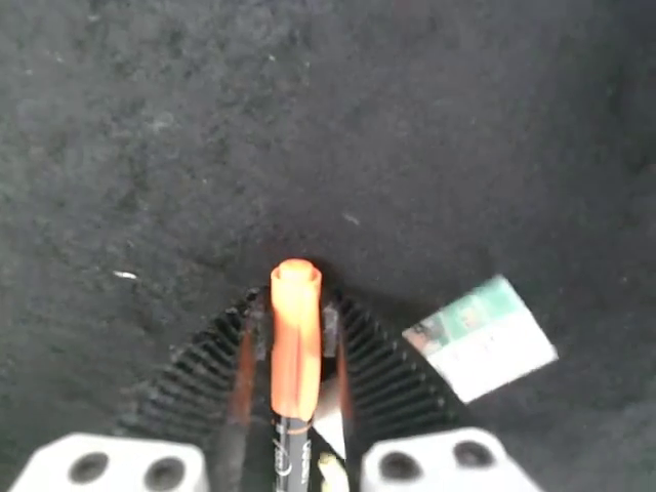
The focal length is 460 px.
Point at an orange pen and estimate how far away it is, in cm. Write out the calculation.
Pixel: (294, 277)
Edges: (272, 375), (320, 375)
Apparent span = 320 - 272 = 48 px
Physical span ≈ 1.4 cm
Depth = focal length × physical span / apparent span = 460 × 1.4 / 48 = 13.4 cm
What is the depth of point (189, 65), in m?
0.116
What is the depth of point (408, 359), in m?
0.105
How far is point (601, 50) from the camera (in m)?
0.117
